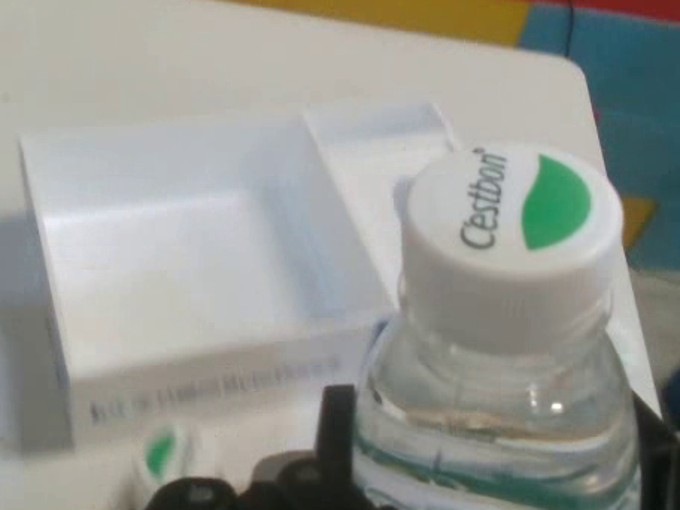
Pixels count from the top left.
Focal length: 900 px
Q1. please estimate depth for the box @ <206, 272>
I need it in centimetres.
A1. approximately 63.3 cm

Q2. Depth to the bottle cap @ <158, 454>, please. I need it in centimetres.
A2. approximately 32.7 cm

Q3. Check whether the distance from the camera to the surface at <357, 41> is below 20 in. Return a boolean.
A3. false

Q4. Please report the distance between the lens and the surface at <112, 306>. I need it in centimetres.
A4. approximately 59.7 cm

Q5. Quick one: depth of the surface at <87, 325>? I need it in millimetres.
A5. approximately 584 mm

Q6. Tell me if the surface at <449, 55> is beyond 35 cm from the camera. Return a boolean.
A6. true

